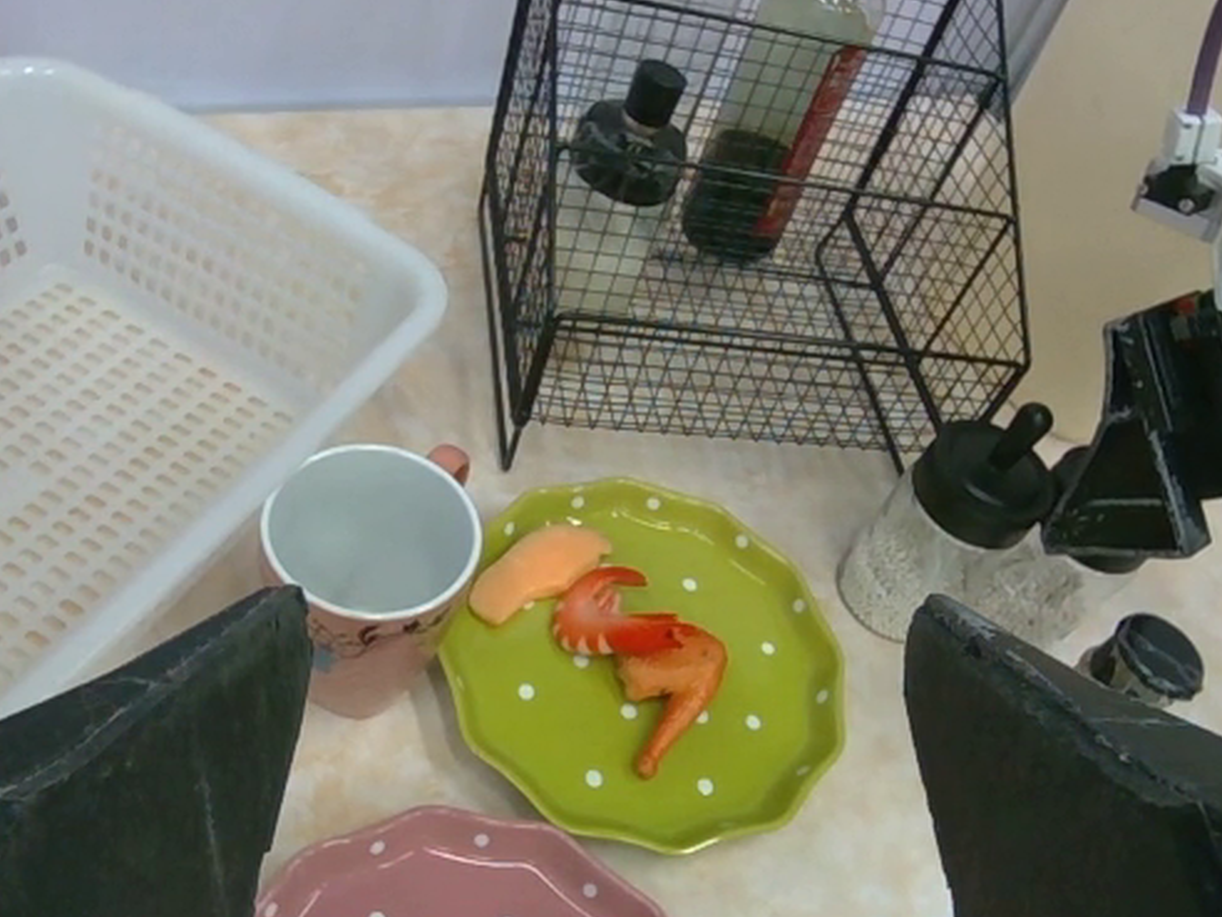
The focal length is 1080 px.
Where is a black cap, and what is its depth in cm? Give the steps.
Position in the image: (984, 483)
Edge pixels: (912, 482), (1048, 473)
Span in the image = √((1048 - 912)² + (482 - 473)²) = 136 px
Physical span ≈ 6.4 cm
Depth = focal length · physical span / span in the image = 1080 · 6.4 / 136 = 50.8 cm
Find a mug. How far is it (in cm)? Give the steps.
Position in the image: (371, 530)
Edge pixels: (371, 446), (371, 714)
Span in the image = 714 - 446 = 268 px
Physical span ≈ 11.3 cm
Depth = focal length · physical span / span in the image = 1080 · 11.3 / 268 = 45.5 cm
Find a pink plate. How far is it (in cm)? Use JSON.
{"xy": [450, 898], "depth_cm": 41.5}
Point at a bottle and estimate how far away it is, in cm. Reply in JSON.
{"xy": [823, 3], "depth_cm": 55.0}
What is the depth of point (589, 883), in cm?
42.4
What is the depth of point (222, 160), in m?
0.510
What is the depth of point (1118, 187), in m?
0.598
